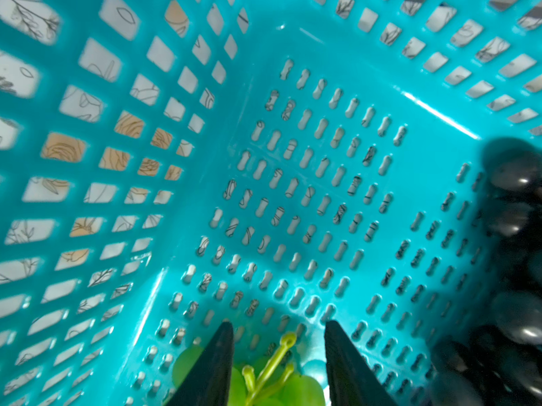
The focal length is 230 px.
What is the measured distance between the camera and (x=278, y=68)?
0.351 feet

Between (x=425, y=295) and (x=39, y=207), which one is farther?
(x=425, y=295)

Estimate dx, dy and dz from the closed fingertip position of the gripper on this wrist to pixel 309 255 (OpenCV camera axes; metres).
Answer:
(0.017, -0.025, 0.021)

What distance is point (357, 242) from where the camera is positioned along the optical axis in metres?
0.11

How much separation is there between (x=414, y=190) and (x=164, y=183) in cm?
11.6

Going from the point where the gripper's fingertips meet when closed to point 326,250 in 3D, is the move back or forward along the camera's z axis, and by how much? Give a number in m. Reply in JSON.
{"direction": "forward", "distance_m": 0.020}

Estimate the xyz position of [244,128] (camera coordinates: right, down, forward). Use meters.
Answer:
(-0.013, -0.034, 0.111)

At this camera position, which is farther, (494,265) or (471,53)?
(494,265)

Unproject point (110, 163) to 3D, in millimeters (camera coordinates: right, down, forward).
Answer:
(-47, -11, 68)

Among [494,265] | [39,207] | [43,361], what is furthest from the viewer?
[494,265]

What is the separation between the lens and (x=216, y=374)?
6.9 centimetres

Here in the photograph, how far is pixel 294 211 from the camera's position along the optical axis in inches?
4.51

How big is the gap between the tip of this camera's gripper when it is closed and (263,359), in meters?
0.04

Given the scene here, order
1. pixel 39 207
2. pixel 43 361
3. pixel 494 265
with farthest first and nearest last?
pixel 494 265
pixel 43 361
pixel 39 207

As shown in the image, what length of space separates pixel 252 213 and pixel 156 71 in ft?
0.22

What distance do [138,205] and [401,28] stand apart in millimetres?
118

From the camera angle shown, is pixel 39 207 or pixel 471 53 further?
pixel 471 53

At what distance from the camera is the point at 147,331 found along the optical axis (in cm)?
12.1

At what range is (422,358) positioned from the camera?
120 millimetres

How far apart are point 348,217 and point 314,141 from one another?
1.54 inches

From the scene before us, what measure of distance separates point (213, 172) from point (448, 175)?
116 millimetres

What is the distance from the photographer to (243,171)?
11.3 cm

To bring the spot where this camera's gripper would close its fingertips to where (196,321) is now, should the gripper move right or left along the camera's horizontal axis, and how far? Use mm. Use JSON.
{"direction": "left", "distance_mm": 41}

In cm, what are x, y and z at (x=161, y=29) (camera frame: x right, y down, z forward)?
(-2.9, -4.4, 6.2)

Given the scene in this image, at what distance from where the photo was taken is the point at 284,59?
0.11 meters

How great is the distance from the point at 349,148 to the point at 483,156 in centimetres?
6.5

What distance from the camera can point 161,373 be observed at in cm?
12.3
